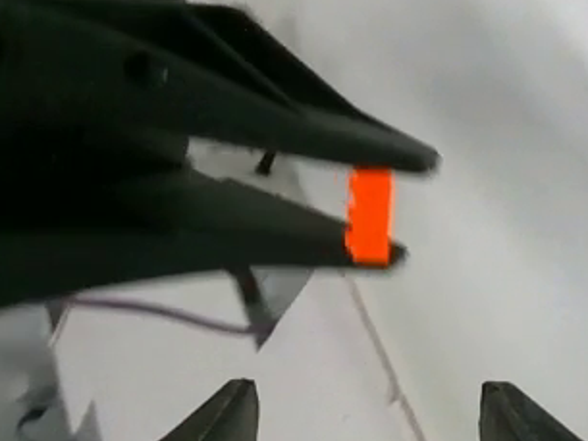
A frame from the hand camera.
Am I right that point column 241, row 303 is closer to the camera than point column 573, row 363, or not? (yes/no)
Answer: no
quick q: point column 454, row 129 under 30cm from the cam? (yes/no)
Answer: no
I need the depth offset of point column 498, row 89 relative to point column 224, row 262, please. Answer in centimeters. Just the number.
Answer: 23.9
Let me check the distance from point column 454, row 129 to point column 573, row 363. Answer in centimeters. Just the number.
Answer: 16.6
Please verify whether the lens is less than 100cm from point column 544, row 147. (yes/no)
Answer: yes
